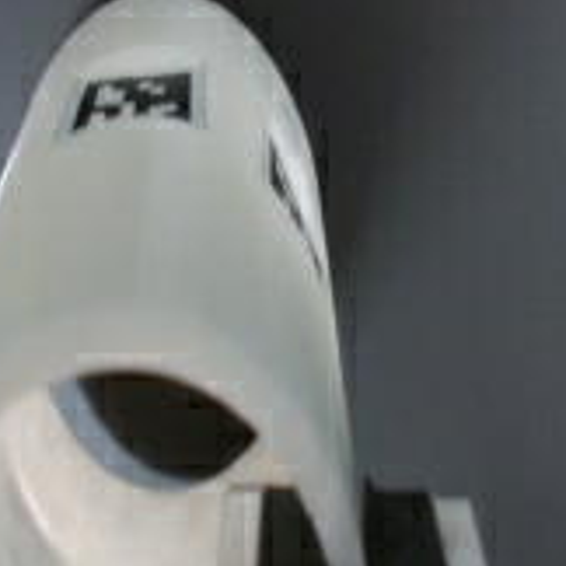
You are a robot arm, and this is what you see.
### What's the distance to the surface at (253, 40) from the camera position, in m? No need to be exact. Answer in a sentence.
The surface at (253, 40) sits 0.11 metres from the camera.

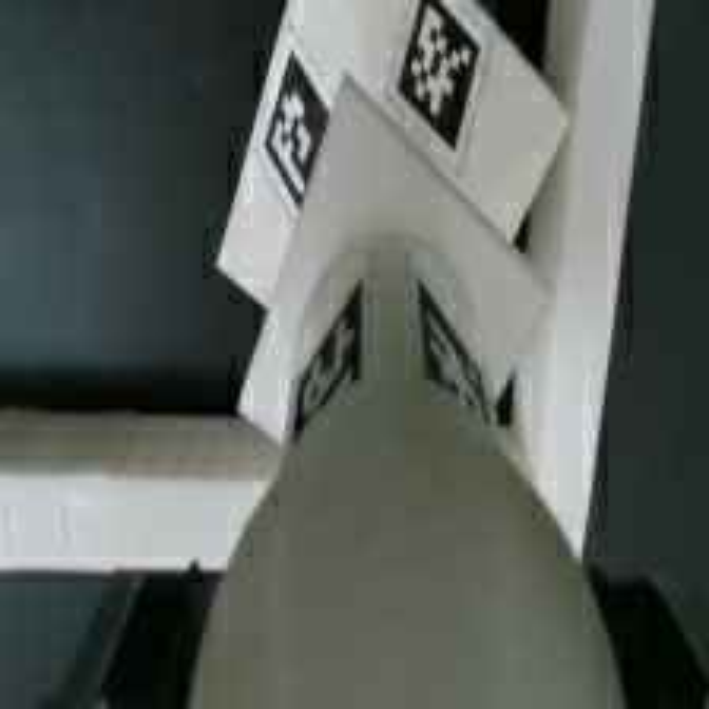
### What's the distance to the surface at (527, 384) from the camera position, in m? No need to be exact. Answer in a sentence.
The surface at (527, 384) sits 0.19 metres from the camera.

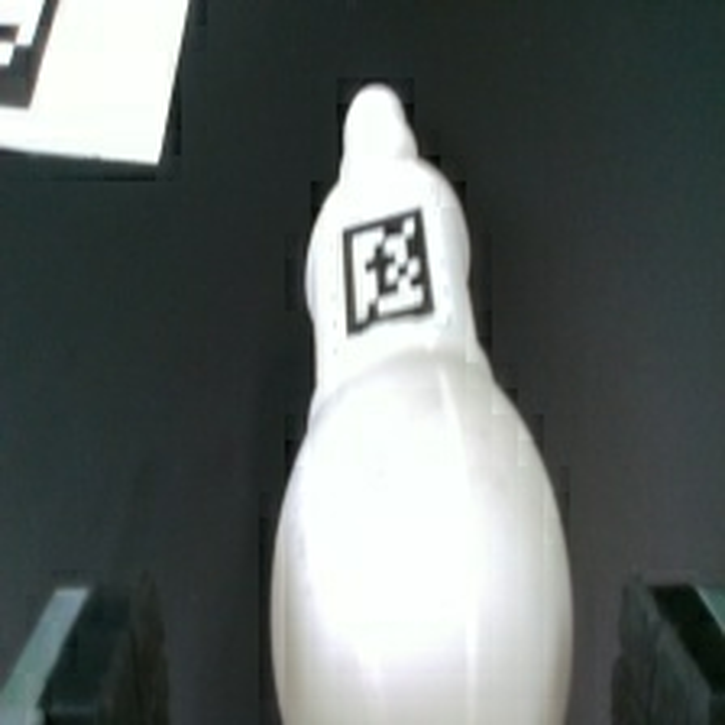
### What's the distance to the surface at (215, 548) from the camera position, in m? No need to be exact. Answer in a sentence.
The surface at (215, 548) sits 0.14 metres from the camera.

